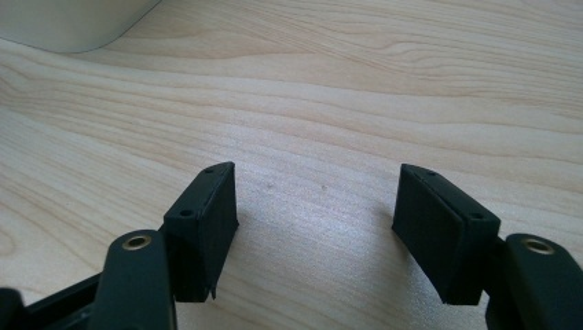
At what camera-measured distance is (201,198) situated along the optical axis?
0.232 ft

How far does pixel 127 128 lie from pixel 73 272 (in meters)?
0.060

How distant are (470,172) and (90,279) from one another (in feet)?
0.425

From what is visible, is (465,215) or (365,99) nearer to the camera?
(465,215)

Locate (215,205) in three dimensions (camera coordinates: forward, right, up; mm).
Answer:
(73, -18, -10)

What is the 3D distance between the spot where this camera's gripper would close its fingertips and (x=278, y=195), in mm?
15

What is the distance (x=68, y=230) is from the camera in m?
0.106

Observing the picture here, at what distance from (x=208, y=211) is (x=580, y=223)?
0.132m

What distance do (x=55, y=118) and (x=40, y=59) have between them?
44 millimetres

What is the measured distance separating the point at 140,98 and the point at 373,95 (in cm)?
10.8

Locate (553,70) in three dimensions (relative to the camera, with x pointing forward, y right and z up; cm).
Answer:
(14.9, 13.2, 4.7)

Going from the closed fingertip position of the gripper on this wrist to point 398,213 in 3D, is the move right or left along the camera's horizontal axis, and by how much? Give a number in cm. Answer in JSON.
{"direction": "right", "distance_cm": 2.5}

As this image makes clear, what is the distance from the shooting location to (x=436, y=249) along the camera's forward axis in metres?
0.069

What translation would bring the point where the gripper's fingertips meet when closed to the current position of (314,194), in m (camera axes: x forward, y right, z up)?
(0.002, 0.000, -0.005)

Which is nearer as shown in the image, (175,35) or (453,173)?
(453,173)

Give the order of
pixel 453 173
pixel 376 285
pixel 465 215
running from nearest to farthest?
pixel 465 215 → pixel 376 285 → pixel 453 173

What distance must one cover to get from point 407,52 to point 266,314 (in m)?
0.140

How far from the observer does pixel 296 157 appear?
12.2 centimetres

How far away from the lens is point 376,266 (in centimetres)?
10.1

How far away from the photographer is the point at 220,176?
82mm

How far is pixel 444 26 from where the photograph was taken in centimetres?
16.6

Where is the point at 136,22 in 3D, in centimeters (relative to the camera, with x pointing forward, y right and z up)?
(16.4, -8.5, 7.9)

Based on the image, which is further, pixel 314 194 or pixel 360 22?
pixel 360 22

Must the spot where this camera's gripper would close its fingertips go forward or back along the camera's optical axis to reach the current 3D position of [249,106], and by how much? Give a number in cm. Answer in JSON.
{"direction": "forward", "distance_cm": 2.3}

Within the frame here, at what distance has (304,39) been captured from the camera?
0.522 feet

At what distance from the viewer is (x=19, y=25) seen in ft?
0.464

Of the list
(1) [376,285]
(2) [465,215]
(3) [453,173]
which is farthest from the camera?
(3) [453,173]
